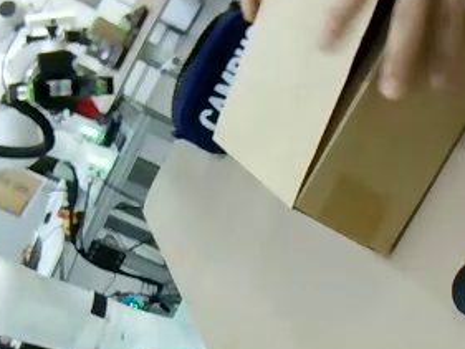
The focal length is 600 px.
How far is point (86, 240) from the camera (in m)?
2.346
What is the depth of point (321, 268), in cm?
50.9
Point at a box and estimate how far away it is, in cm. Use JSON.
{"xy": [353, 157], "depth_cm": 39.9}
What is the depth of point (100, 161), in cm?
231.8
